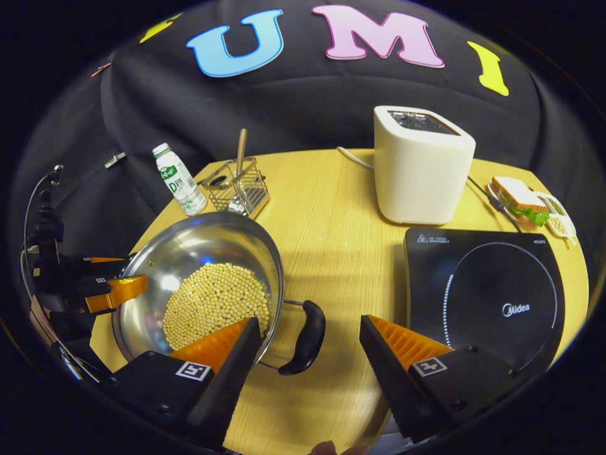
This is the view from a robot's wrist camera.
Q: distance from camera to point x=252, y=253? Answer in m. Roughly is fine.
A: About 0.27 m
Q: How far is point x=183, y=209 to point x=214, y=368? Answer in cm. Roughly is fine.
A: About 45 cm
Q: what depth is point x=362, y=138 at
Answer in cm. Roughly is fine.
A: About 59 cm
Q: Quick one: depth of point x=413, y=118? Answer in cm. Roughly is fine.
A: About 27 cm
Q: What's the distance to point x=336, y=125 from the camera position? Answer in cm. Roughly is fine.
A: About 57 cm
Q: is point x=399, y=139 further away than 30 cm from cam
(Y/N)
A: N
